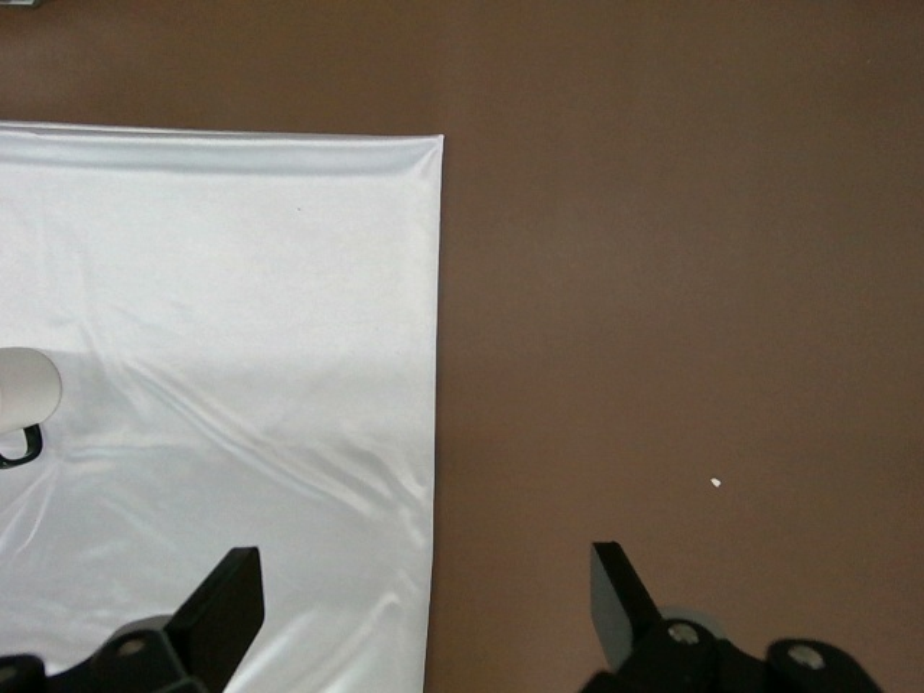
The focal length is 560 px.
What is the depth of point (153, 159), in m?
0.59
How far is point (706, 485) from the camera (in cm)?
59.5
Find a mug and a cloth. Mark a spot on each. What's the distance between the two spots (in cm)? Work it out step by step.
Mug: pixel (31, 378), depth ~ 57.7 cm
Cloth: pixel (225, 292), depth ~ 59.9 cm
Difference across the image ~ 21.6 cm
Depth difference = 59.9 - 57.7 = 2.2 cm
Straight-line distance = sqrt(difference across the image**2 + depth difference**2) = sqrt(21.6**2 + 2.2**2) = 21.7 cm
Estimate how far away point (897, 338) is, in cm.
57.7
